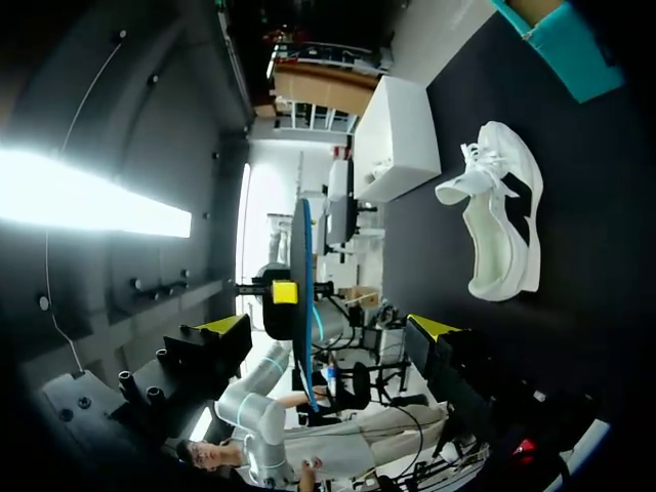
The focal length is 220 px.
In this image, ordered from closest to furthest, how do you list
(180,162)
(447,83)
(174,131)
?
1. (447,83)
2. (174,131)
3. (180,162)

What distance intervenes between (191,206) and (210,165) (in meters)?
1.218

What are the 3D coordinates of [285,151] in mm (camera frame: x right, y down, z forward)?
(-1125, -2297, 5099)

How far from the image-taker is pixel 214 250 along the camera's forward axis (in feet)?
15.589

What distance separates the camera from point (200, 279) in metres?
4.130

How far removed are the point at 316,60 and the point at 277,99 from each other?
1547mm

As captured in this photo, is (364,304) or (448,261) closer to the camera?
(448,261)

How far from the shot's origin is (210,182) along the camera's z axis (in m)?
4.397

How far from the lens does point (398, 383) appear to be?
6.311 feet

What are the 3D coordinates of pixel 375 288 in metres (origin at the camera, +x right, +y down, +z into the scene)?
(0.665, 0.679, 3.064)

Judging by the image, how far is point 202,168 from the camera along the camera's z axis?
386.0 cm

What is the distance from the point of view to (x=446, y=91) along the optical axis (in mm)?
408

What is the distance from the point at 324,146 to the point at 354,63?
9.170ft

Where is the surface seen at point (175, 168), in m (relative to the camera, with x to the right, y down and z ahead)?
(-2.578, -1.225, 2.816)

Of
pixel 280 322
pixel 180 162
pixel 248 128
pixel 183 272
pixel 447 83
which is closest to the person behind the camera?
pixel 280 322

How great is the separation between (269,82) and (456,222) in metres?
5.316

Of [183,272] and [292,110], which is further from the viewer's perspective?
[292,110]

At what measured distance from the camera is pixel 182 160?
9.813ft

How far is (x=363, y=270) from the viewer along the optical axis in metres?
3.831

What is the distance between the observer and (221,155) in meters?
4.741

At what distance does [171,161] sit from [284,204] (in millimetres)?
2847

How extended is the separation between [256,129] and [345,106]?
9.108ft

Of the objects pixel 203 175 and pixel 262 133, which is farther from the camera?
pixel 262 133
